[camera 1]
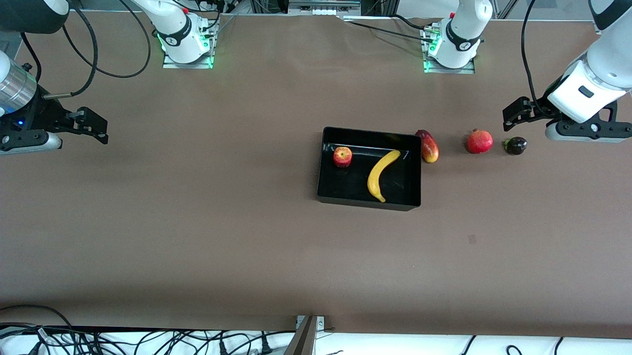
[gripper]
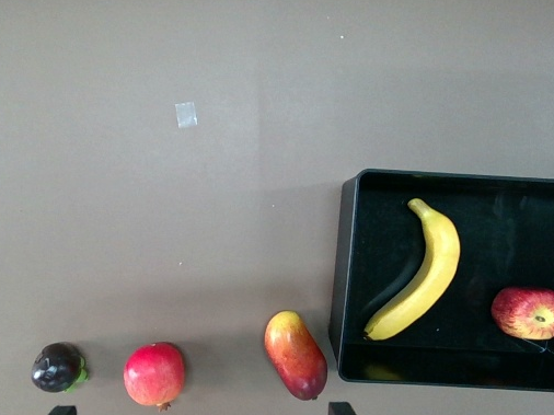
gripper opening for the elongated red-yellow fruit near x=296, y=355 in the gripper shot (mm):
63
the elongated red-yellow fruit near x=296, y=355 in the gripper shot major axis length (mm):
114
